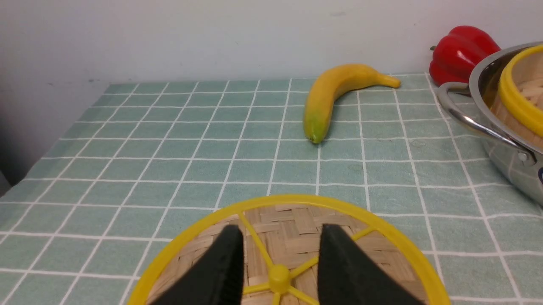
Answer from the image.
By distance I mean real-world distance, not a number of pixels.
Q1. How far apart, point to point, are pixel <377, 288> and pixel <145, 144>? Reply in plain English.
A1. The Euclidean distance from pixel <377, 288> to pixel <145, 144> measures 14.6 inches.

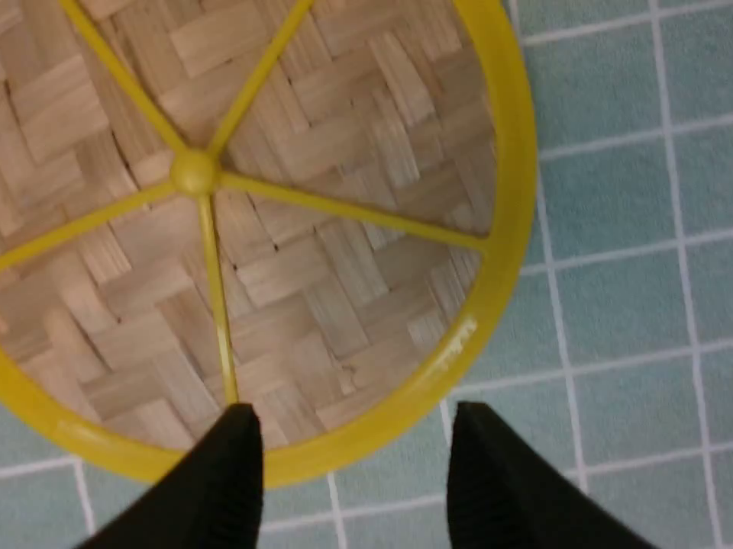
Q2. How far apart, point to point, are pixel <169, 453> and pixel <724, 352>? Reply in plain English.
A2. The Euclidean distance from pixel <169, 453> to pixel <724, 352> measures 8.0 inches.

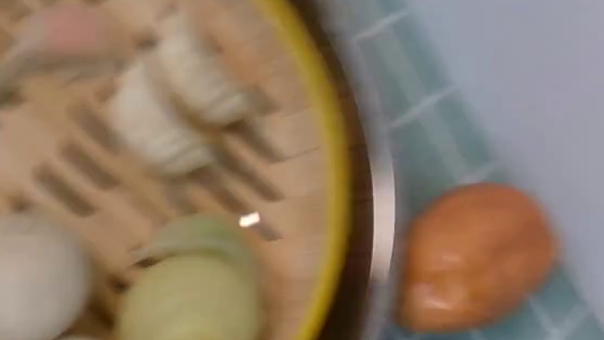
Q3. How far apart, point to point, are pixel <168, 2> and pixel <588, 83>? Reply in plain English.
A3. The Euclidean distance from pixel <168, 2> to pixel <588, 83> measures 8.6 inches.

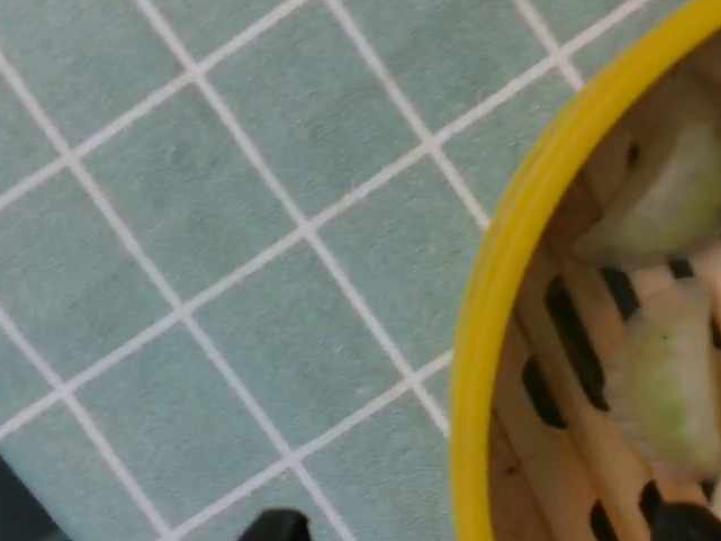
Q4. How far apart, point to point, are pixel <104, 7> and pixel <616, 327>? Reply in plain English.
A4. The Euclidean distance from pixel <104, 7> to pixel <616, 327> measures 5.9 inches.

